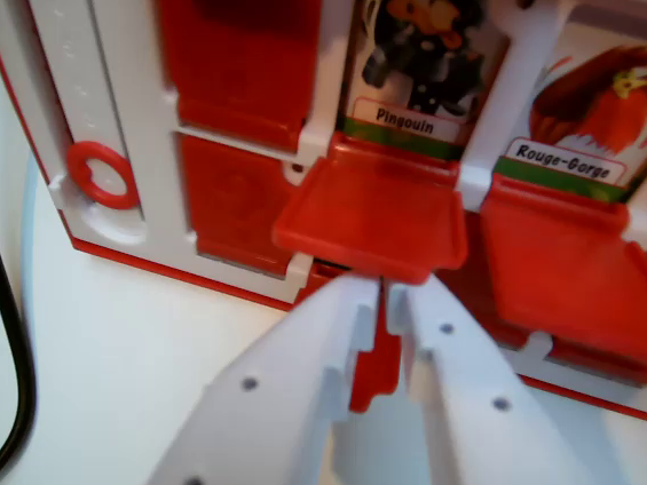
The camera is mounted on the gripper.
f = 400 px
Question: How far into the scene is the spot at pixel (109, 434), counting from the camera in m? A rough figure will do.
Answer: Around 0.13 meters.

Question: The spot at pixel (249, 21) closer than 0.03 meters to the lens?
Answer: no

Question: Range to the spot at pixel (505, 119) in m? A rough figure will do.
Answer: 0.07 meters from the camera.

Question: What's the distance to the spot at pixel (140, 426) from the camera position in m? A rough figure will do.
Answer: Estimated at 0.13 meters.

